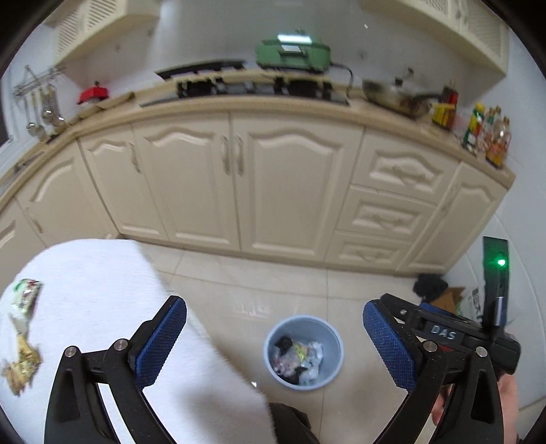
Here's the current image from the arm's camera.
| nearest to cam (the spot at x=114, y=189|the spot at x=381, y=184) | The spot at x=381, y=184 |
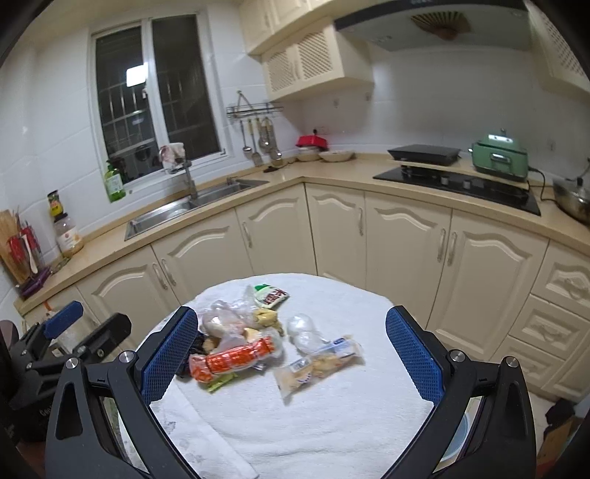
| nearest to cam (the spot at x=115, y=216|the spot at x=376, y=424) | The spot at x=376, y=424 |
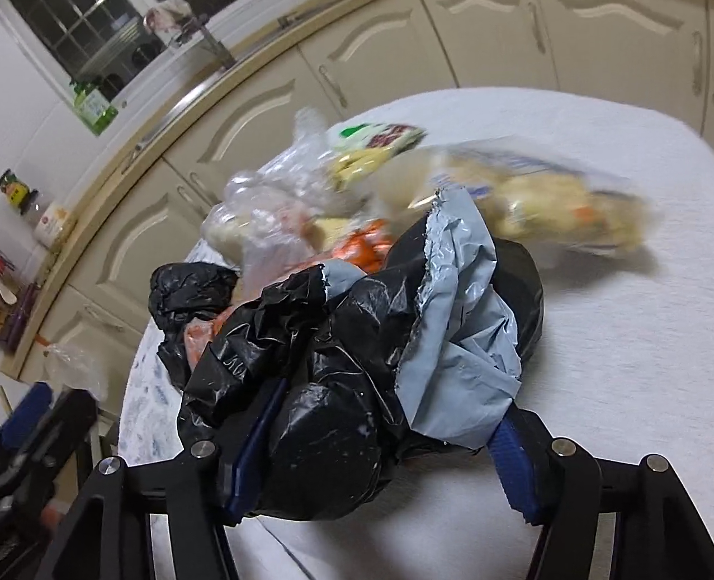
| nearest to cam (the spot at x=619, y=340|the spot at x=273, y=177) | The spot at x=619, y=340 |
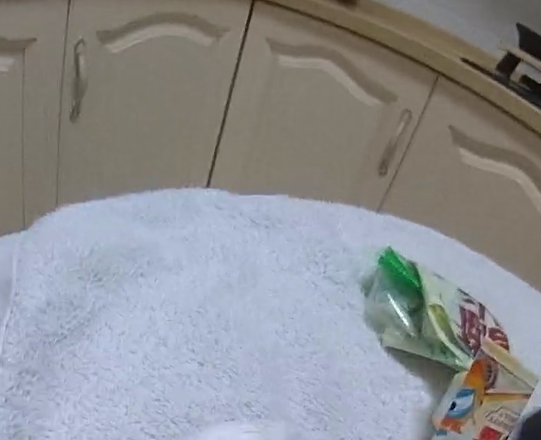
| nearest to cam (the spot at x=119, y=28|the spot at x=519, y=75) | The spot at x=119, y=28 |
